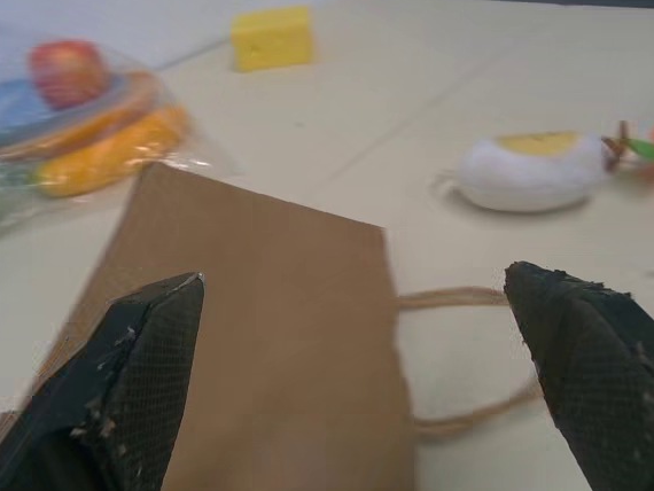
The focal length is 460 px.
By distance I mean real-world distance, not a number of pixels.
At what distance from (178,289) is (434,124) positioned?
38.7cm

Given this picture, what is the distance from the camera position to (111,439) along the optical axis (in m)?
0.06

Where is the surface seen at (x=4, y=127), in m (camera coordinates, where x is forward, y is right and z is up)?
(0.400, -0.287, 0.105)

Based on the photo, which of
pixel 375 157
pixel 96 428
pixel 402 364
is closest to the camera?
pixel 96 428

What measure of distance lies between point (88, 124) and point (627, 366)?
1.430 ft

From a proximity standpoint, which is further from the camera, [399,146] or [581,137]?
[399,146]

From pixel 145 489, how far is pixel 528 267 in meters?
0.08

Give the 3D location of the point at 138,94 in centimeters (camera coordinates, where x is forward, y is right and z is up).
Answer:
(44.5, -18.5, 14.8)

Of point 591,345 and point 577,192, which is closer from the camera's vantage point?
point 591,345

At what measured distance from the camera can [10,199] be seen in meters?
0.35

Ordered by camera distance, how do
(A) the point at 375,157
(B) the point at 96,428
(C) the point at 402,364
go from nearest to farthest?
(B) the point at 96,428 → (C) the point at 402,364 → (A) the point at 375,157

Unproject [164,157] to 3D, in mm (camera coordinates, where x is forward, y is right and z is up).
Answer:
(411, -146, 79)

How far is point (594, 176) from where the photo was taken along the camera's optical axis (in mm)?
273

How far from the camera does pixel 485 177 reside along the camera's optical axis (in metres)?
0.29

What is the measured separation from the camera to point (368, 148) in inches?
16.34

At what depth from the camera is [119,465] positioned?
0.202ft

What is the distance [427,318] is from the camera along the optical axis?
25.0 centimetres

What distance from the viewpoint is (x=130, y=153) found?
0.40 m

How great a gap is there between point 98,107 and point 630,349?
1.506 ft

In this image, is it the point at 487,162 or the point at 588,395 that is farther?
the point at 487,162

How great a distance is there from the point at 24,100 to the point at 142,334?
19.14 inches

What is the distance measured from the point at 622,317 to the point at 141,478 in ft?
0.25

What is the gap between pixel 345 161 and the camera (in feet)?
1.32
